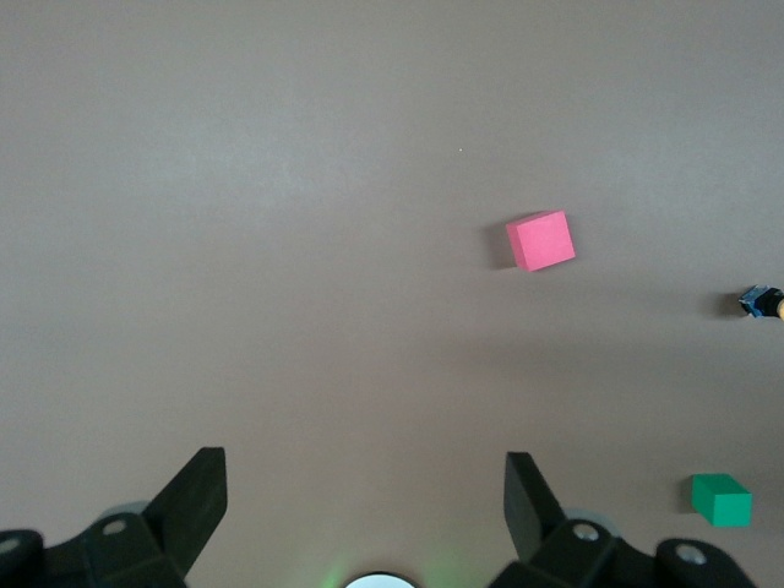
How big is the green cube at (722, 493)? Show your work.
Actual span ≈ 6.9 cm
Endpoints: (722, 474), (722, 526)
Apparent span = 526 - 474 = 52 px
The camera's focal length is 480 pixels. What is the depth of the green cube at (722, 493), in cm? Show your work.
Distance from the camera = focal length * actual span / apparent span = 480 * 6.9 / 52 = 63.7 cm
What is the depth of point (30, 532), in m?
0.104
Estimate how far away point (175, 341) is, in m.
0.665
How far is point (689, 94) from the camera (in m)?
0.595
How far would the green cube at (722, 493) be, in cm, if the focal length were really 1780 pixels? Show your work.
Distance from the camera = focal length * actual span / apparent span = 1780 * 6.9 / 52 = 236.2 cm
